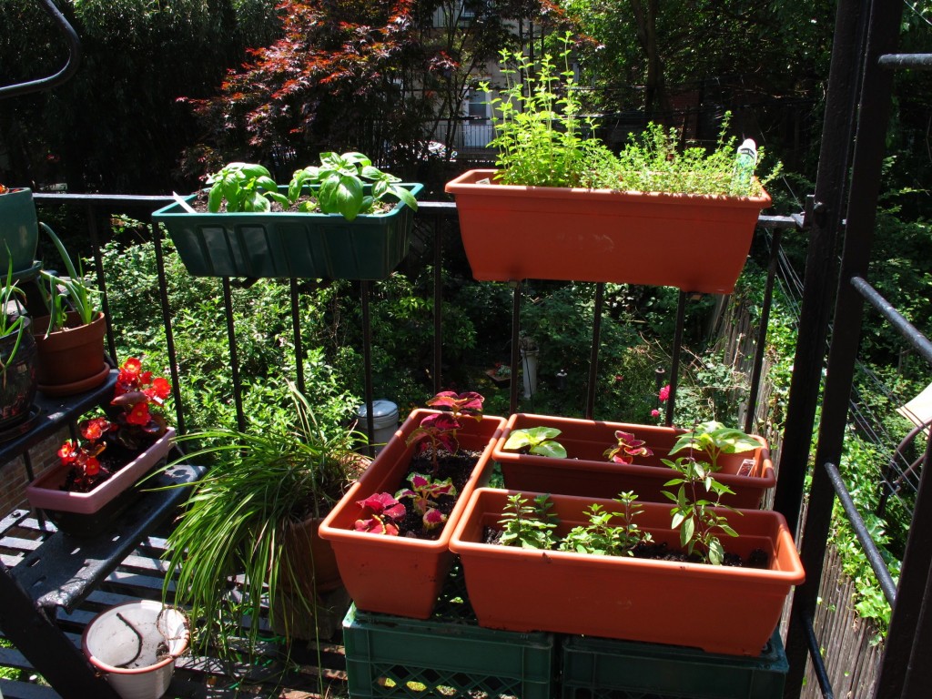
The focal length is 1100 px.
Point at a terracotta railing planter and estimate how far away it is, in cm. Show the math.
Position in the image: (603, 234)
Edges: (460, 223), (748, 245)
Span in the image = √((748 - 460)² + (245 - 223)²) = 289 px
Physical span ≈ 50.7 cm
Depth = focal length · physical span / span in the image = 1100 · 50.7 / 289 = 193.0 cm
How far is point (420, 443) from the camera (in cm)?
216.7
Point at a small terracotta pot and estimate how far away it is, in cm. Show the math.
Position in the image: (71, 355)
Edges: (60, 395), (76, 313)
Span in the image = √((76 - 60)² + (395 - 313)²) = 84 px
Physical span ≈ 17.1 cm
Depth = focal length · physical span / span in the image = 1100 · 17.1 / 84 = 223.9 cm
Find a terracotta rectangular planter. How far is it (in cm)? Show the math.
Position in the image: (629, 581)
Edges: (464, 567), (785, 594)
Span in the image = √((785 - 464)² + (594 - 567)²) = 322 px
Physical span ≈ 50.8 cm
Depth = focal length · physical span / span in the image = 1100 · 50.8 / 322 = 173.5 cm
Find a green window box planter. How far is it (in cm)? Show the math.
Position in the image: (289, 241)
Edges: (168, 236), (410, 243)
Span in the image = √((410 - 168)² + (243 - 236)²) = 242 px
Physical span ≈ 44.6 cm
Depth = focal length · physical span / span in the image = 1100 · 44.6 / 242 = 202.7 cm
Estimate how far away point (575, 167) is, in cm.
193.6
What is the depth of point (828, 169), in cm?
183.1
